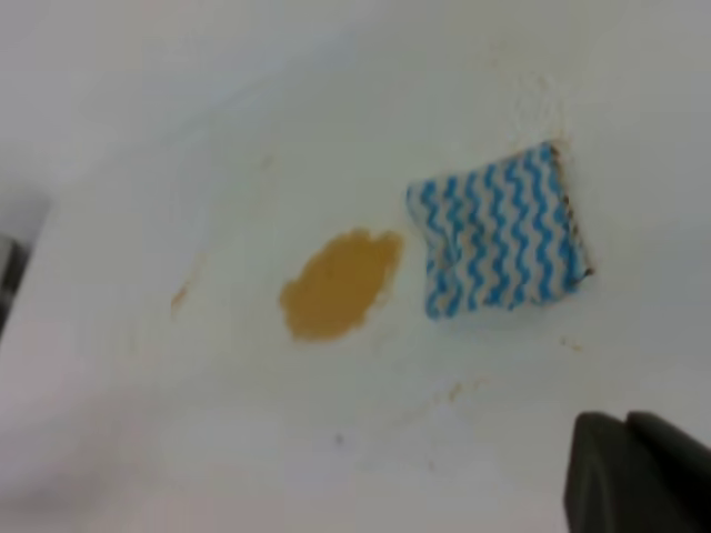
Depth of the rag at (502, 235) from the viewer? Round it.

The rag at (502, 235) sits about 38 centimeters away.

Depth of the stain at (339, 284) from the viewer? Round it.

The stain at (339, 284) sits about 45 centimeters away.

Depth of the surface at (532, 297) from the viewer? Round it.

The surface at (532, 297) sits about 36 centimeters away.

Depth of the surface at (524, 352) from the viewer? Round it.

The surface at (524, 352) sits about 36 centimeters away.

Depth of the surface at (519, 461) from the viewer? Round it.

The surface at (519, 461) sits about 34 centimeters away.

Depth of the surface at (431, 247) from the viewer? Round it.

The surface at (431, 247) sits about 41 centimeters away.

